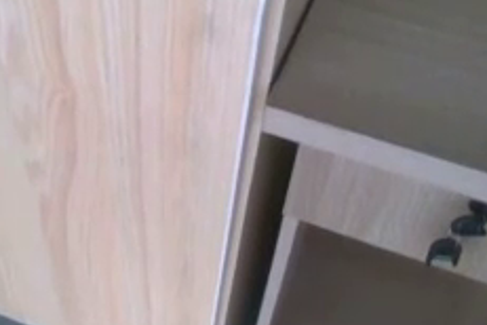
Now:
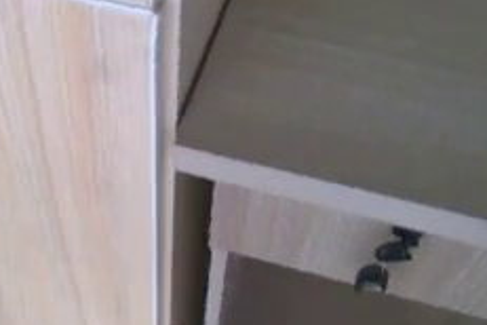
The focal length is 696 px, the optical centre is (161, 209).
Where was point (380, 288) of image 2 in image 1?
[450, 264]
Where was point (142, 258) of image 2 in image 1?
[216, 222]
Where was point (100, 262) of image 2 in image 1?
[173, 224]
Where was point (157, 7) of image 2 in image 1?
out of view
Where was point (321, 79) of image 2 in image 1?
[409, 56]
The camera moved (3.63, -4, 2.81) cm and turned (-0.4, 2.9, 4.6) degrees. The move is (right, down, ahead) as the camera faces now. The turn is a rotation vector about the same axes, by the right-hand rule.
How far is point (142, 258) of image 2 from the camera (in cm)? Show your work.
Same point in image 1: (216, 222)
Lens distortion: small
Corrected for the turn = (216, 222) rotated by (0.4, -2.9, -4.6) degrees = (181, 214)
Shift in y = 214 - 258 = -44 px
Pixels from centre = 214 - 209 = 5 px
Depth = (focal length * move down - pixels from centre * move ahead) / shift = (696 * (-4) - 5 * 2.81) / (-44) = (-2784 - 14.05) / (-44) = -2798.05 / (-44) = 63.6 cm
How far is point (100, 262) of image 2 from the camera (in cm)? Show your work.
Same point in image 1: (173, 224)
Lens distortion: small
Corrected for the turn = (173, 224) rotated by (0.4, -2.9, -4.6) degrees = (139, 220)
Shift in y = 220 - 262 = -42 px
Pixels from centre = 220 - 209 = 11 px
Depth = (focal length * move down - pixels from centre * move ahead) / shift = (696 * (-4) - 11 * 2.81) / (-42) = (-2784 - 30.91) / (-42) = -2814.91 / (-42) = 67.0 cm
